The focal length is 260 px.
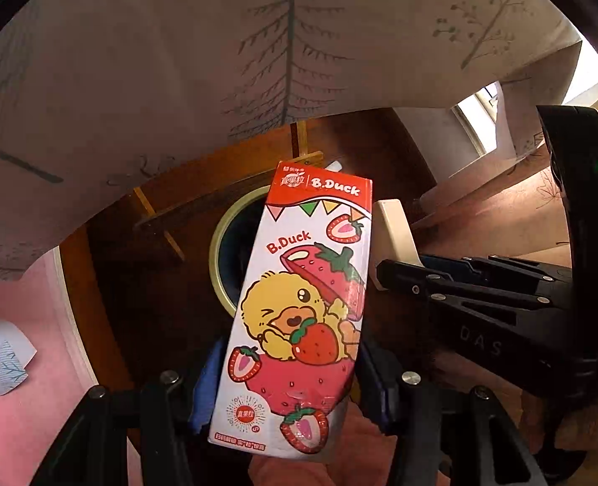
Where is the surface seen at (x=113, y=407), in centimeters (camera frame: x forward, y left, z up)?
(5.4, 5.9, -5.1)

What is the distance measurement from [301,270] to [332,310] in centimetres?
2.0

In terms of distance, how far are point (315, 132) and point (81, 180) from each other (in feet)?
2.31

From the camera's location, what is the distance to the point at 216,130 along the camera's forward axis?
11.3 cm

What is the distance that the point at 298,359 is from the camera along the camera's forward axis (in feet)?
0.28

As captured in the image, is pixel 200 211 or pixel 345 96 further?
pixel 200 211

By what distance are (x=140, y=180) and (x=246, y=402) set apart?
4.89 inches

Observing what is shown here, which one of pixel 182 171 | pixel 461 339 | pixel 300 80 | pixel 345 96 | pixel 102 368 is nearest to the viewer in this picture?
pixel 461 339

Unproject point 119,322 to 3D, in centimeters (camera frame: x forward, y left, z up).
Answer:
(52.8, 46.6, -19.9)

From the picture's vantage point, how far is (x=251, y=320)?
91mm

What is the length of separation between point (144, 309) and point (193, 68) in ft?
2.09

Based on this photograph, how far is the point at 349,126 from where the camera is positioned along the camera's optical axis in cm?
73.4

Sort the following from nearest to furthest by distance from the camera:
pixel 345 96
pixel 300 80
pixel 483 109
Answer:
pixel 300 80 < pixel 345 96 < pixel 483 109

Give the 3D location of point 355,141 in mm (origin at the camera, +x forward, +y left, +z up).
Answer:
(724, -171, 305)

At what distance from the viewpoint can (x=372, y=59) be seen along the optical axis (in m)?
0.09

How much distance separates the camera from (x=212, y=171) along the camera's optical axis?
0.65 meters

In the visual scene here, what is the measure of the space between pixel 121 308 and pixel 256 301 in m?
0.64

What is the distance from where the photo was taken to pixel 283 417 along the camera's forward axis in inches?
3.05

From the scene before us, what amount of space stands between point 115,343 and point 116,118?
0.52 m

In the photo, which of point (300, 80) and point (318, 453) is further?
point (300, 80)

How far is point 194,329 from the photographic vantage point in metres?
0.56

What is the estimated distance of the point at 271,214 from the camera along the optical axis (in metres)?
0.11

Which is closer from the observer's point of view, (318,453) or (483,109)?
(318,453)
